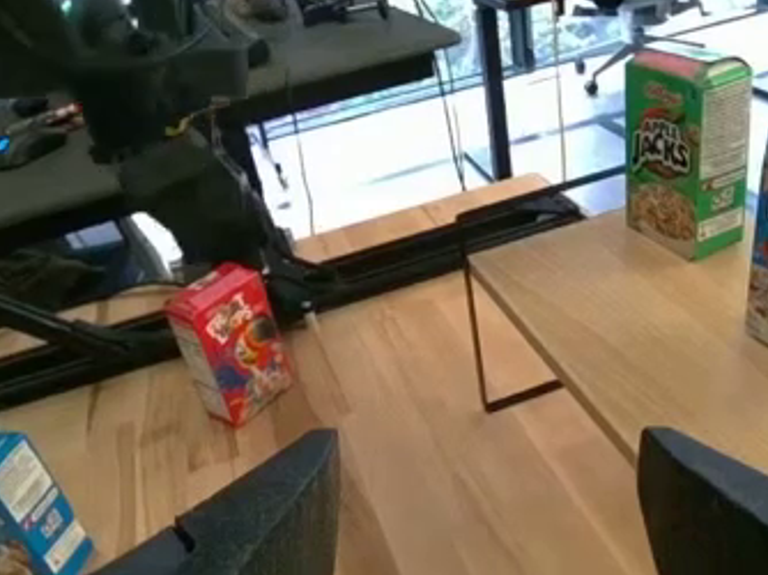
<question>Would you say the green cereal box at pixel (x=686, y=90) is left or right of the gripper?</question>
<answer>right</answer>
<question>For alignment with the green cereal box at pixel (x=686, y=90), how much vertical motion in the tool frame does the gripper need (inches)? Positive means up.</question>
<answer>+1.3</answer>
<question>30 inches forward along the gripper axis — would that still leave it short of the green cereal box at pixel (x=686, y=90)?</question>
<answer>No</answer>
